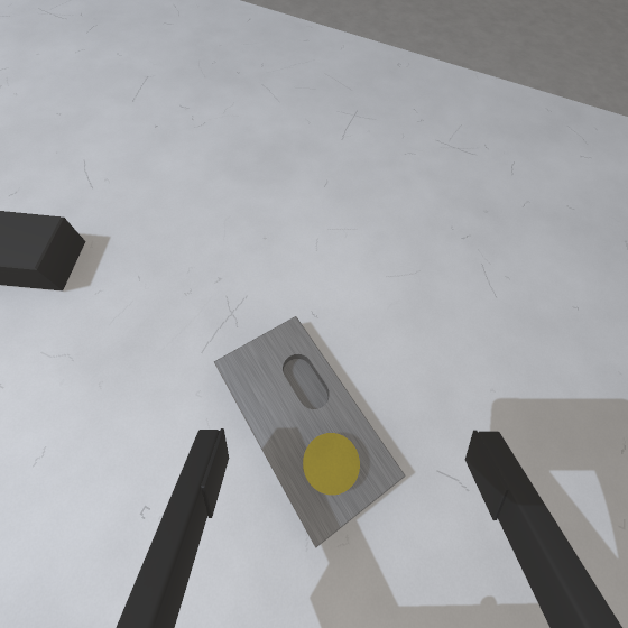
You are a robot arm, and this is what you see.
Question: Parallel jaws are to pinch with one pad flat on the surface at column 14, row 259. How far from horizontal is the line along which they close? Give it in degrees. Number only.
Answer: 89

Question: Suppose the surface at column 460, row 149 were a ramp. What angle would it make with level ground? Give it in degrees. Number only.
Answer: 0

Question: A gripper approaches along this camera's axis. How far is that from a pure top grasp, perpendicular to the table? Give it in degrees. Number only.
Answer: 26

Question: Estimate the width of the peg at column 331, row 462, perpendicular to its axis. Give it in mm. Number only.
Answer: 23

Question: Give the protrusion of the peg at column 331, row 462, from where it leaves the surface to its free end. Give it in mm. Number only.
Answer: 9

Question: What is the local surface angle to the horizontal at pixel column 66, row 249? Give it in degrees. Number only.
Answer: 90

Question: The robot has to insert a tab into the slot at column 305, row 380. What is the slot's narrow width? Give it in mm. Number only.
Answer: 14

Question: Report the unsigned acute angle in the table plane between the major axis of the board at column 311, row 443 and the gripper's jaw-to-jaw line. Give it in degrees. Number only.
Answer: 56

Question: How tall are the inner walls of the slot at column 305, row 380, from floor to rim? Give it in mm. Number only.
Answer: 7

